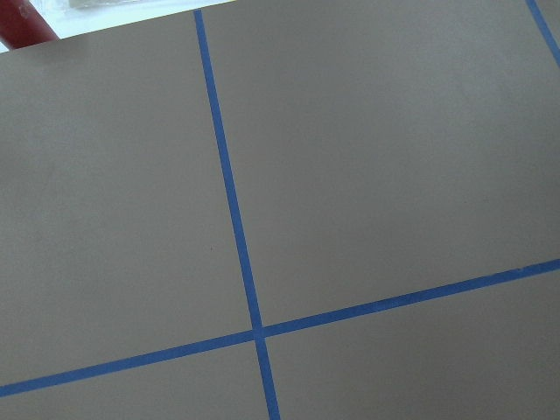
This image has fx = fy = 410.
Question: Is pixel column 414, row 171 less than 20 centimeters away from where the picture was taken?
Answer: no

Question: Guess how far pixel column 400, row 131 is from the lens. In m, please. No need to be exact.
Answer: about 0.45 meters

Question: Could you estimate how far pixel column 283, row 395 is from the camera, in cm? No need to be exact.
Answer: about 38 centimeters

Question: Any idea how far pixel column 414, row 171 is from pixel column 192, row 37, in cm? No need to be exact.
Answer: about 31 centimeters

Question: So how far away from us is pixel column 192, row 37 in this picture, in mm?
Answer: about 502 millimeters

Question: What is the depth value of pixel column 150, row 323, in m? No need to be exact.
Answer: about 0.41 meters

